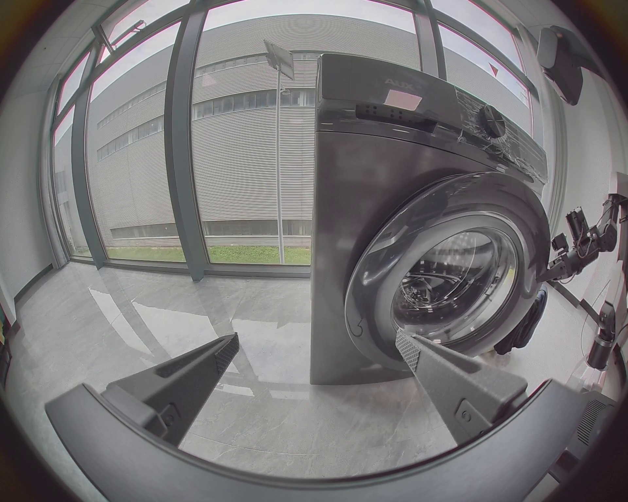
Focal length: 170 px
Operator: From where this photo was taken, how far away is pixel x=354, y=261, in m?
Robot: 0.278m
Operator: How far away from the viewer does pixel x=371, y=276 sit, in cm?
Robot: 25.4cm
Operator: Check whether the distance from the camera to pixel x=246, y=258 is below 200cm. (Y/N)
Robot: Y
